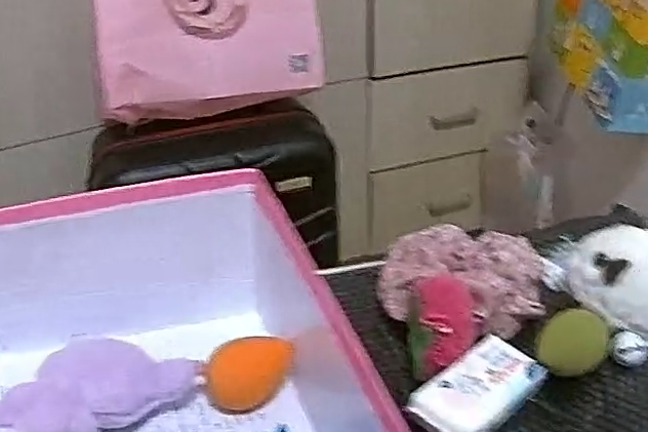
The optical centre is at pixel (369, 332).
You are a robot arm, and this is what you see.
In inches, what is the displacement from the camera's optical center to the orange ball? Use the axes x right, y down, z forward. (-2.8, 2.1, 16.7)
